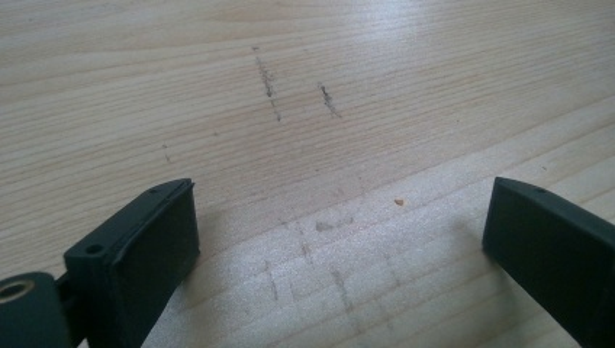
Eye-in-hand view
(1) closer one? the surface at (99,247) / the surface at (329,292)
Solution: surface at (99,247)
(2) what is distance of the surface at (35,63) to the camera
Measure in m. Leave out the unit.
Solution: 0.135
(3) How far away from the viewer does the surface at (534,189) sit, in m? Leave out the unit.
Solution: 0.079
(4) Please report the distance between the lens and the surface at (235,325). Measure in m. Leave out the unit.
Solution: 0.089
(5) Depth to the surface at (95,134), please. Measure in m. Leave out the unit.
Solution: 0.119
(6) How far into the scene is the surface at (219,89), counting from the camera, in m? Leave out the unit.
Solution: 0.128
